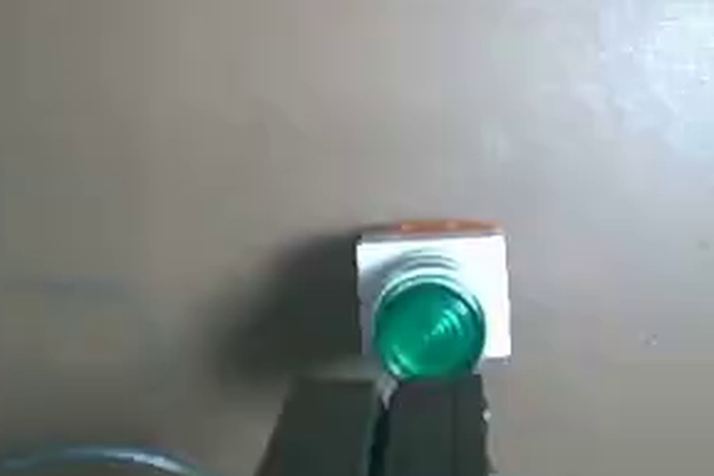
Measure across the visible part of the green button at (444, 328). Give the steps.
Actual span: about 2.4 cm
Endpoints: (373, 328), (484, 328)
Span in the image = 484 - 373 = 111 px
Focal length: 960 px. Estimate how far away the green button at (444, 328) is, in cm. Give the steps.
Distance = focal length * actual span / span in the image = 960 * 2.4 / 111 = 20.8 cm
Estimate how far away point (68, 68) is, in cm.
27.8
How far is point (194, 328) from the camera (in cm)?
28.3
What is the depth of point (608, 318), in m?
0.28
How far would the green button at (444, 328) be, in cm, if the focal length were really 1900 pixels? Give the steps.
Distance = focal length * actual span / span in the image = 1900 * 2.4 / 111 = 41.1 cm
